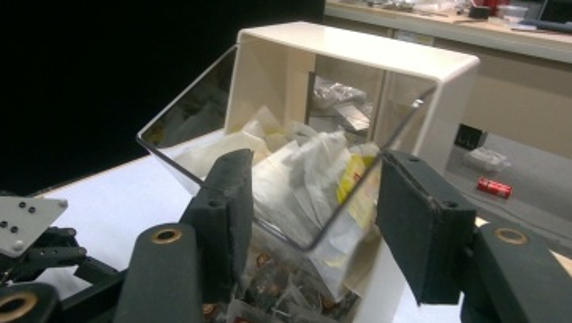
Estimate depth: the point at <537, 70>. Use inches. Return JSON.
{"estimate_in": 48.7}
i need the depth for the point at <202, 141>
Use inches. Return JSON.
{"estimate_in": 9.0}
Determine whether the point at <230, 30> or the point at <159, 165> is closer to the camera. Return JSON.
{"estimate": "point at <159, 165>"}
